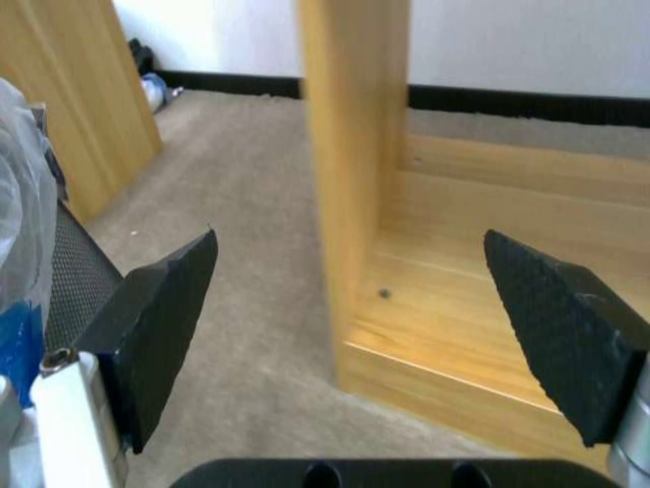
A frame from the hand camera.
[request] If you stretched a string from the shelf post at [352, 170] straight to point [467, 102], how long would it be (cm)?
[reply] 62.3
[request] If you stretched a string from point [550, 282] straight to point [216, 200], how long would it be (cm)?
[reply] 75.9
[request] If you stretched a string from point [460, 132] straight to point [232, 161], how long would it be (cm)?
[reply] 57.8
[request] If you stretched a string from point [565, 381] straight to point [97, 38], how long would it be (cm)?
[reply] 93.7
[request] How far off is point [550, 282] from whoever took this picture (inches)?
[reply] 3.5
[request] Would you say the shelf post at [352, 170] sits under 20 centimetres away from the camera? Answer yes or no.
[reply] no
